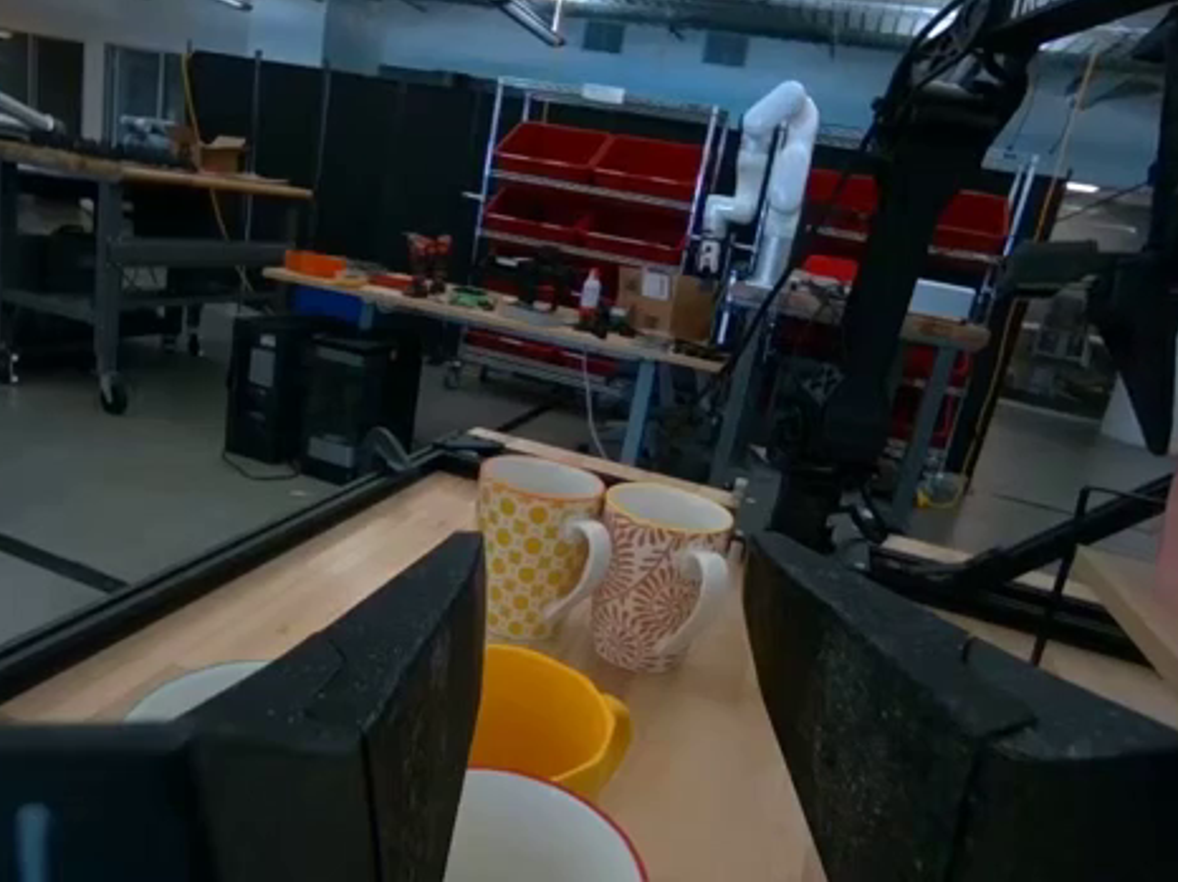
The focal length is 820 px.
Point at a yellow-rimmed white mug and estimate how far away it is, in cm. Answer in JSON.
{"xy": [544, 539], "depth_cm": 52.8}
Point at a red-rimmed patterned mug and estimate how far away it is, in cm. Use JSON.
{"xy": [663, 590], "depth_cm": 51.8}
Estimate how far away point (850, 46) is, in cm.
494.3
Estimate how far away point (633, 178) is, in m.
4.800
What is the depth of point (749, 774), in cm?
44.9
